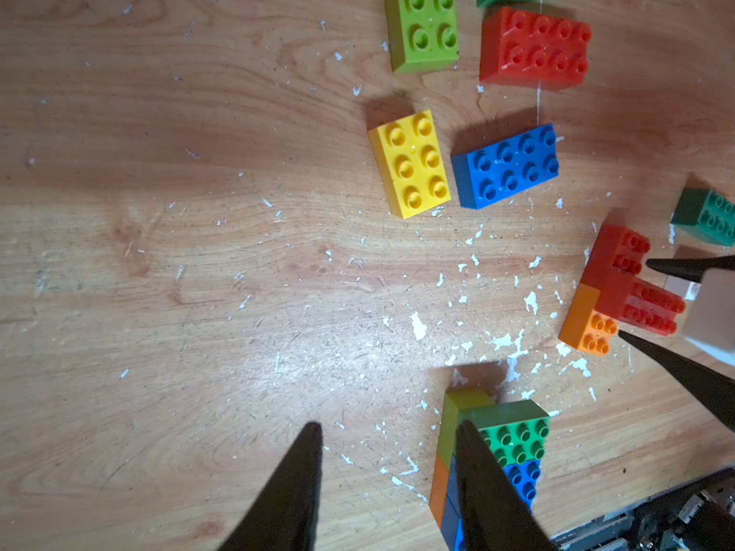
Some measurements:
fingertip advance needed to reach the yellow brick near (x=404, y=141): 11.2 cm
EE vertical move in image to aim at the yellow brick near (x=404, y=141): up
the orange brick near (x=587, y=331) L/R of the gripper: right
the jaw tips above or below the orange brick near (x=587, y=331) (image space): below
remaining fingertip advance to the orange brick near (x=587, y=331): 13.4 cm
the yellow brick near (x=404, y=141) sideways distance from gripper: 0.8 cm to the right
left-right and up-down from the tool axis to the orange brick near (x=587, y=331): 15.4 cm to the right; 7.0 cm down
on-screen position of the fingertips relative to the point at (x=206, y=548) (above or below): above
